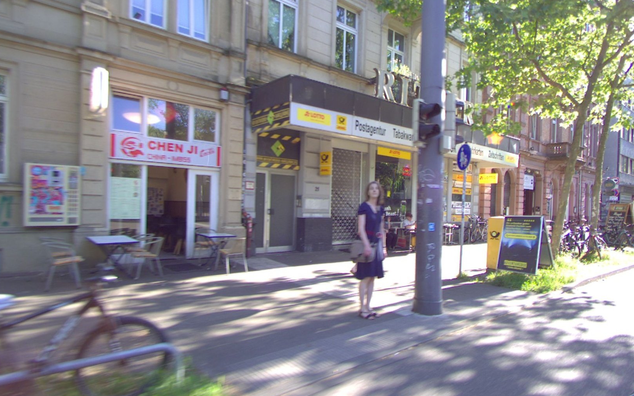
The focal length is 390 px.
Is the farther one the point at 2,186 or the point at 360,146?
the point at 360,146

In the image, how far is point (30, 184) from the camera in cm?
714

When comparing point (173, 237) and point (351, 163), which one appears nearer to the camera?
point (173, 237)

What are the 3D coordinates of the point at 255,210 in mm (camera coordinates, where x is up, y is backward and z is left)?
(-322, -10624, 1674)

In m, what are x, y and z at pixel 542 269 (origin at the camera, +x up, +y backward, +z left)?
(-1.49, -8.18, -4.84)

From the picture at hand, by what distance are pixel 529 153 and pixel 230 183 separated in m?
17.3

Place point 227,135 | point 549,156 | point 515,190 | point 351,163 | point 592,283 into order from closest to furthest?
point 592,283
point 227,135
point 351,163
point 515,190
point 549,156

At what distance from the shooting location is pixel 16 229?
23.6 feet

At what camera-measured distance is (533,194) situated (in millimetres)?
22480

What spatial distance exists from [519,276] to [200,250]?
722 centimetres

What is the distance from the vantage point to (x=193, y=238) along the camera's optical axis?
935 centimetres

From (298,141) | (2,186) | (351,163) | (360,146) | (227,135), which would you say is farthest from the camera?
(351,163)

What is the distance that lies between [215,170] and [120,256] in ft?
9.31

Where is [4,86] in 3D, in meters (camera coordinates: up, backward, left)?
(1.98, -7.33, 5.76)

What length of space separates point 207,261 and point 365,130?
5.03 metres

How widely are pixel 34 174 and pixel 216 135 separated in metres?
3.81

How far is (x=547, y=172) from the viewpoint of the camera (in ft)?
72.9

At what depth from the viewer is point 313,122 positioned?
359 inches

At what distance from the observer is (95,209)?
7.81m

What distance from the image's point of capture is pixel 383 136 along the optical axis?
34.9 ft

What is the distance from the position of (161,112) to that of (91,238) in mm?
3078

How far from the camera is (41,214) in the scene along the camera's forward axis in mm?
7225

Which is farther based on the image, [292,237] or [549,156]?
[549,156]
